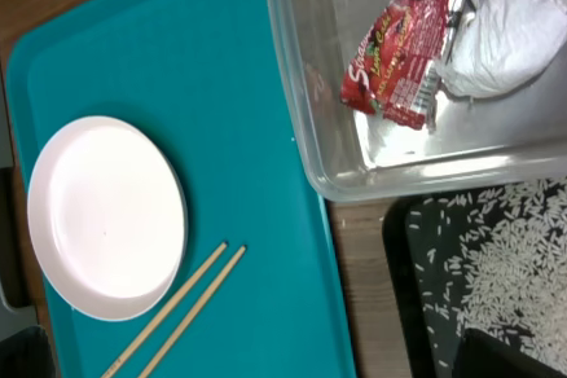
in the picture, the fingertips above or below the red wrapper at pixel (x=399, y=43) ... below
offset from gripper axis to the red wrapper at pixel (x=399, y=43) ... right 9.2 cm, then up 4.9 cm
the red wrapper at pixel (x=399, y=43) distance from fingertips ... 23.3 cm
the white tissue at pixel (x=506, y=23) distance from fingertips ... 22.8 cm
